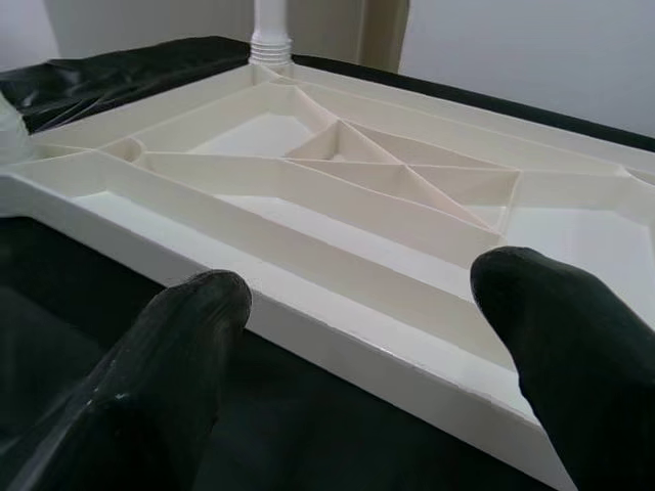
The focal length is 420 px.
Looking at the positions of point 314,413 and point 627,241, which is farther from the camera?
point 627,241

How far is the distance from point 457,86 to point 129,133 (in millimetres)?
442

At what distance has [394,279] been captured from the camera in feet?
0.498

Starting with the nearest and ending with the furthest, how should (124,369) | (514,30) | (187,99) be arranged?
(124,369) < (187,99) < (514,30)

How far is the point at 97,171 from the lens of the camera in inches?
8.02

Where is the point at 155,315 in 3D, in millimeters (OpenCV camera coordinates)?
(-30, 13, 72)

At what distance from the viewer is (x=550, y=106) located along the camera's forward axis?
49.8 cm

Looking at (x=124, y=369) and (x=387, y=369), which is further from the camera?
(x=387, y=369)

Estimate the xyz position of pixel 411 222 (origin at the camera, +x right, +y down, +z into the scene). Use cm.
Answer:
(4.0, -0.9, 19.8)

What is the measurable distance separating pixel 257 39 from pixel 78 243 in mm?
247

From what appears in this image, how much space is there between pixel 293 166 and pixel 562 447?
0.173 meters

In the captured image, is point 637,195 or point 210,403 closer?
point 210,403

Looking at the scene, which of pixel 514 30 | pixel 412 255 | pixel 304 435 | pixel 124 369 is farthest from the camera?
pixel 514 30

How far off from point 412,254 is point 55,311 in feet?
0.531

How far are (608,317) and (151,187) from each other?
0.599ft

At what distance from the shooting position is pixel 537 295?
7.8cm

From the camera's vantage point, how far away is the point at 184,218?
18.9 cm

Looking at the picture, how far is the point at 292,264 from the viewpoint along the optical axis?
0.171 metres

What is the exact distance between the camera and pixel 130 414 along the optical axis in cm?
5.6

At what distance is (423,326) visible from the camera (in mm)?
154

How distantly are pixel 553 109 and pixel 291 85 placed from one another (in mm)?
345

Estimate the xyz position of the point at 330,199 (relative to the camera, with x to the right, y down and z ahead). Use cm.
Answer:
(0.1, -2.1, 21.3)

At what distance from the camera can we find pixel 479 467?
0.433 feet
